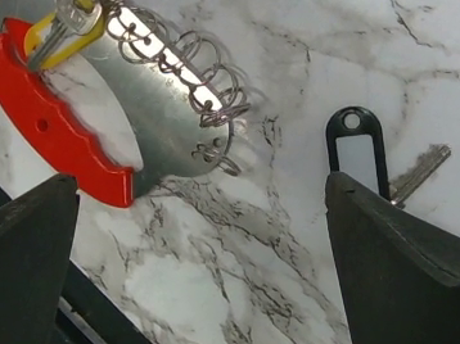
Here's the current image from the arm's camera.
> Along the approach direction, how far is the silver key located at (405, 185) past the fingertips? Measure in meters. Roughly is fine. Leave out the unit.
0.03
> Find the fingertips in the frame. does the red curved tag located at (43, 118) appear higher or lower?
higher
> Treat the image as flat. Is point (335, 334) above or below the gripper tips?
below
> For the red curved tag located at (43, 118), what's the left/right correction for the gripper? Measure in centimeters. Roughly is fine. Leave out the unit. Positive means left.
8
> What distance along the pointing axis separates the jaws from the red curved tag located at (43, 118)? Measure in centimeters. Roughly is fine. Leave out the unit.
8
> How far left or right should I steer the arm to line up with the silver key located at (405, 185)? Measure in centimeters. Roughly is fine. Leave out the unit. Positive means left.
-8
